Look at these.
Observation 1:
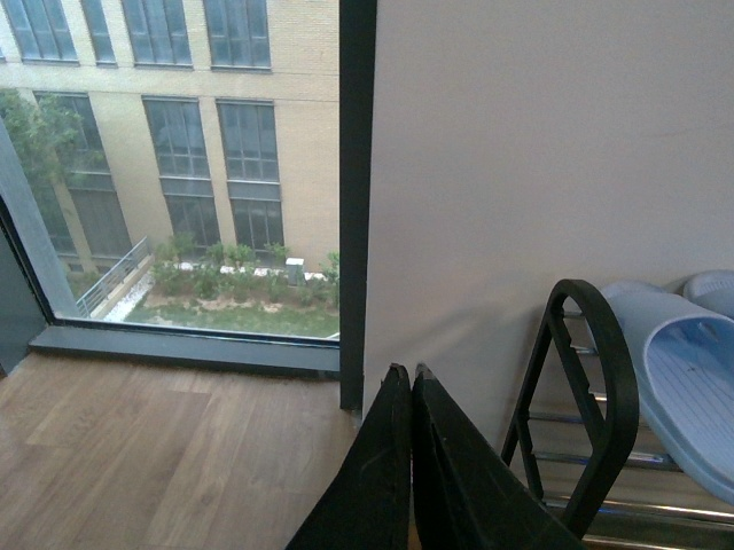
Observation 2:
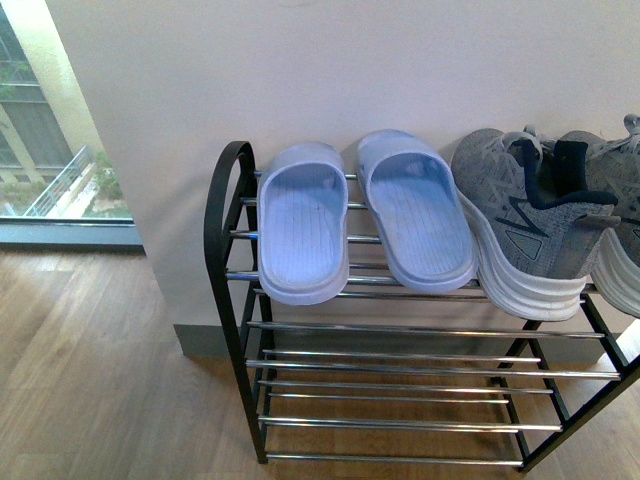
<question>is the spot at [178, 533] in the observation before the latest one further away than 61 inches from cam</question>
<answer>No.</answer>
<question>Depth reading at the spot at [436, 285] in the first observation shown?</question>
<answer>About 20.2 inches.</answer>
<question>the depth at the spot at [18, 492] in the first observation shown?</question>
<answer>The spot at [18, 492] in the first observation shown sits about 31.8 inches away.</answer>
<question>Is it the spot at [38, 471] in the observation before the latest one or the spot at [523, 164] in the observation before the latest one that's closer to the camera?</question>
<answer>The spot at [523, 164] in the observation before the latest one is nearer the lens.</answer>
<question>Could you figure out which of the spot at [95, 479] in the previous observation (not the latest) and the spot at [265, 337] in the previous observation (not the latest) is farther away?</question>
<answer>The spot at [265, 337] in the previous observation (not the latest) is the more distant one.</answer>
